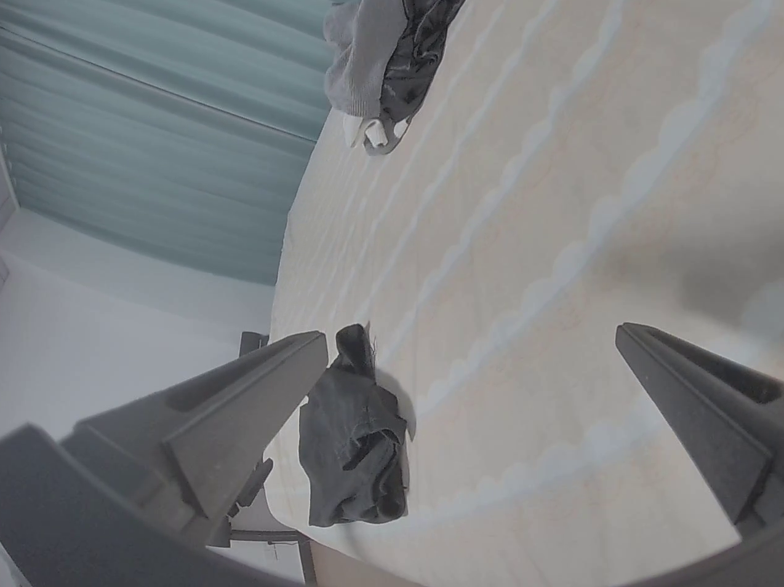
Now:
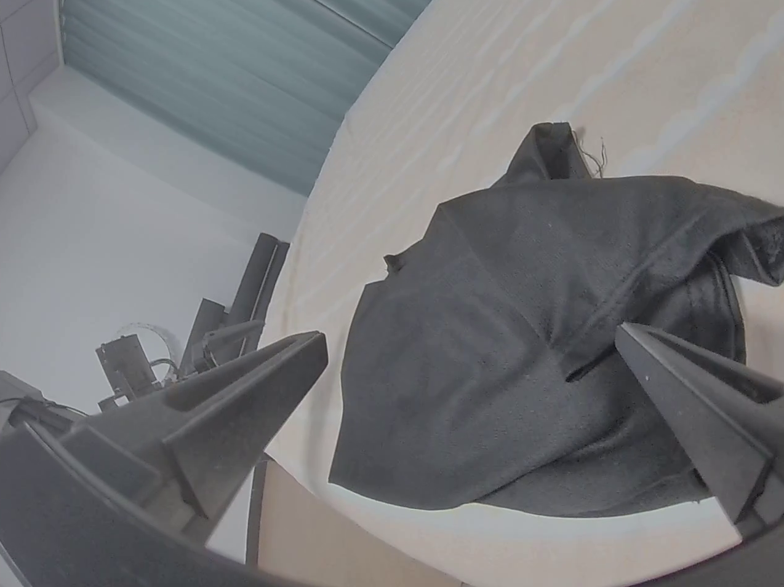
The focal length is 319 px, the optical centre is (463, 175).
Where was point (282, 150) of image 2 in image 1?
[241, 250]
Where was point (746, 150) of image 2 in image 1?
[407, 367]
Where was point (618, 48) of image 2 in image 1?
[382, 264]
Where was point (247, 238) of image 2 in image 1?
[231, 338]
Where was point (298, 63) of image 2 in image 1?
[234, 171]
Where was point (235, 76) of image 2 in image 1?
[180, 194]
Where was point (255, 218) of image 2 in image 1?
[231, 318]
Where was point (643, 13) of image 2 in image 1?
[393, 237]
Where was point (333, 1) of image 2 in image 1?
[250, 111]
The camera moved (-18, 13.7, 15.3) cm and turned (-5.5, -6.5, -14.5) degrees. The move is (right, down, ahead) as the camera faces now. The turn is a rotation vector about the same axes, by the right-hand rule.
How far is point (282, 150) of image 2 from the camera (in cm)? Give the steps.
Same point in image 1: (241, 250)
Lens distortion: too large to triangulate
Depth ≈ 219.9 cm
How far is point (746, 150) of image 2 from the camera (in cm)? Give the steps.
Same point in image 1: (407, 367)
Lens distortion: too large to triangulate
Depth ≈ 11.2 cm
